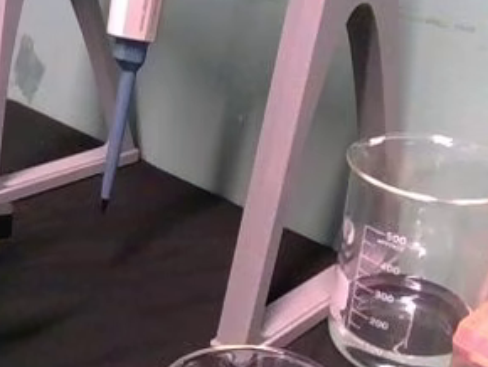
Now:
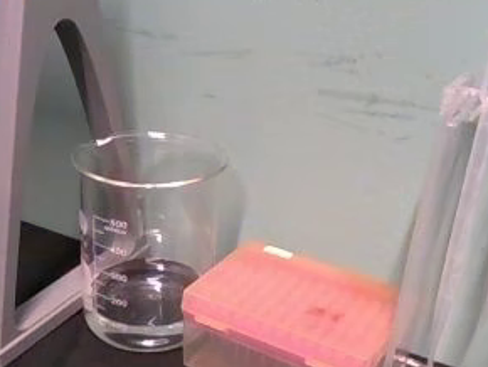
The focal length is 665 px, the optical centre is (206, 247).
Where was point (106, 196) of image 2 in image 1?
[381, 204]
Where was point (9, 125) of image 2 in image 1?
[290, 117]
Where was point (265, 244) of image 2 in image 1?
out of view
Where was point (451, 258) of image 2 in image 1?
out of view
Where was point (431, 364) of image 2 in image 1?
out of view
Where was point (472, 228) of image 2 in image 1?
out of view
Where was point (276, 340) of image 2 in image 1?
out of view
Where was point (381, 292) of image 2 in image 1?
out of view
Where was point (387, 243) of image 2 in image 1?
out of view
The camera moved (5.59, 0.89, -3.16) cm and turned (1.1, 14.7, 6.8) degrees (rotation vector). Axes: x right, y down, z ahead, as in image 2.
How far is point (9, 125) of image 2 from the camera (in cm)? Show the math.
Match in image 1: (290, 117)
Lens distortion: small
Corrected for the turn = (290, 117) rotated by (-1.1, -14.7, -6.8) degrees = (104, 131)
Parallax in x = 104 - 9 = 95 px
Pixels from centre = 104 - 206 = -102 px
Depth = (focal length · move right - pixels from centre · move ahead) / parallax = (665 · 5.59 - (-102) · (-3.16)) / 95 = (3717.35 - 322.32) / 95 = 3395.03 / 95 = 35.7 cm
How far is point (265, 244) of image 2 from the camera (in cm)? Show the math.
Match in image 1: out of view, so can't triangulate
Depth ≈ 44.1 cm
